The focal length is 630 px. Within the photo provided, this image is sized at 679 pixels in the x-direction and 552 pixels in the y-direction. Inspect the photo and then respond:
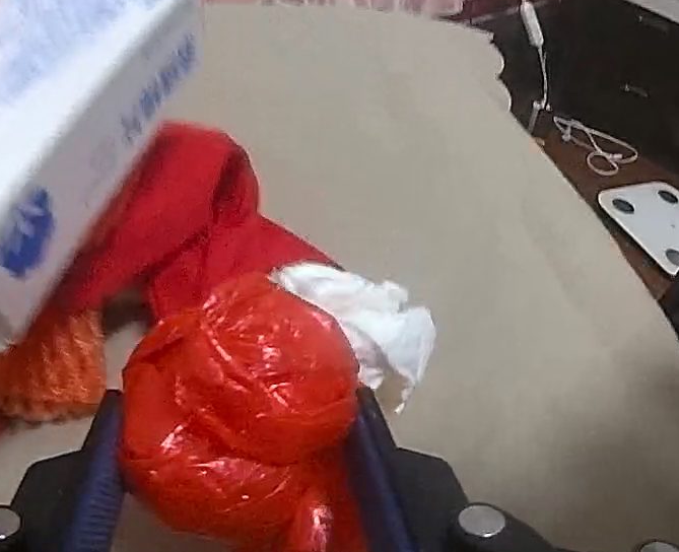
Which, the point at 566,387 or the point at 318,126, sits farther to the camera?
the point at 318,126

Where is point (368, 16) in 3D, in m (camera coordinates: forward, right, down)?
(0.459, 0.028, -0.202)

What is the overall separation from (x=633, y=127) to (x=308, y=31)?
133.3 centimetres

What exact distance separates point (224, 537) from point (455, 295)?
15.7cm

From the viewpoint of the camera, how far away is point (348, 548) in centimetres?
11.3

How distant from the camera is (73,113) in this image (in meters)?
0.115

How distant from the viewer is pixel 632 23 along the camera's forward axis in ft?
4.368

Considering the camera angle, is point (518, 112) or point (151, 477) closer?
point (151, 477)

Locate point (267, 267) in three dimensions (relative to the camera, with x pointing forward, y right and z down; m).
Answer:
(0.212, -0.025, -0.003)

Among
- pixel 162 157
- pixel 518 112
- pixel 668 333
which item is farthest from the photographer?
pixel 518 112

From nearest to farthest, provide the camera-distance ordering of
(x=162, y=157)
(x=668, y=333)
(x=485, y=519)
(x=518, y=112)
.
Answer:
(x=485, y=519)
(x=162, y=157)
(x=668, y=333)
(x=518, y=112)

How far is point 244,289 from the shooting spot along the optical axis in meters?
0.115

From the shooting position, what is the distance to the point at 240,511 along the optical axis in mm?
100

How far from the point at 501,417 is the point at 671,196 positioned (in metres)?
1.358

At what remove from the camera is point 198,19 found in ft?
0.518

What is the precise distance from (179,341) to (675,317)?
22.8 cm

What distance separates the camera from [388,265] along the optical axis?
0.815 ft

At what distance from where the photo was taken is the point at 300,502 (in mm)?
107

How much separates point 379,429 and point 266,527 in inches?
1.03

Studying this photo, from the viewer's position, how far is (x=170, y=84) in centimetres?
15.3

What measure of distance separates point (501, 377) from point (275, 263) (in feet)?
0.294

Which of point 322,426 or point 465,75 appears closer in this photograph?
point 322,426

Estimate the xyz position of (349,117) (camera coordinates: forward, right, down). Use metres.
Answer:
(0.338, 0.007, -0.088)
